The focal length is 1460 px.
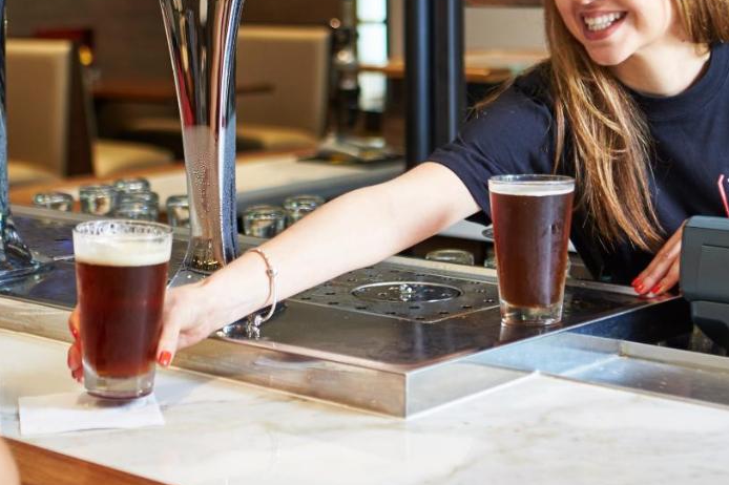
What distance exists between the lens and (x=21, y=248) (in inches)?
61.8

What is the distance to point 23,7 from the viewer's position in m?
5.52

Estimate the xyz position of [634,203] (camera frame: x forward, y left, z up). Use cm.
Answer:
(169, -32, 5)

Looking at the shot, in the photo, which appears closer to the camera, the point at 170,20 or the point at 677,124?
the point at 170,20

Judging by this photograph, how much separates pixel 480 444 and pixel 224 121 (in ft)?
1.41

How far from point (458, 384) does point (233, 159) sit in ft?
1.08

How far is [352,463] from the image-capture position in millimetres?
1016

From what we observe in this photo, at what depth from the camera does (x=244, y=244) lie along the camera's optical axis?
63.5 inches

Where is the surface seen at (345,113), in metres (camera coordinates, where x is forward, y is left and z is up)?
(8.65, 0.12, 0.76)

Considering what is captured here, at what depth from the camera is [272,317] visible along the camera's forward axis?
1.32 meters

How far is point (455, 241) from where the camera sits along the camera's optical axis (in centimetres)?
239

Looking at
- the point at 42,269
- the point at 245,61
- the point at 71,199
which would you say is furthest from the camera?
the point at 245,61

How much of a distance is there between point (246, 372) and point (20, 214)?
77 cm

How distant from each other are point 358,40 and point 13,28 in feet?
13.9

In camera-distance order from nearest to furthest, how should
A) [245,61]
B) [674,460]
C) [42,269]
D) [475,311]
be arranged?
[674,460], [475,311], [42,269], [245,61]

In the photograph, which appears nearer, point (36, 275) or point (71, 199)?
point (36, 275)

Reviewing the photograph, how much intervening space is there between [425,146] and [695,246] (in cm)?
127

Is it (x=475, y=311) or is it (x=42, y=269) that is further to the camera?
(x=42, y=269)

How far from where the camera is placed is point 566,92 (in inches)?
68.1

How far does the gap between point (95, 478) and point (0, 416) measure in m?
0.19

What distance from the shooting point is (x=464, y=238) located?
235 centimetres

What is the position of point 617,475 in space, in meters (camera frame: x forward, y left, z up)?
(0.98, -0.17, -0.15)

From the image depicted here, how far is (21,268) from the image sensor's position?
1548mm
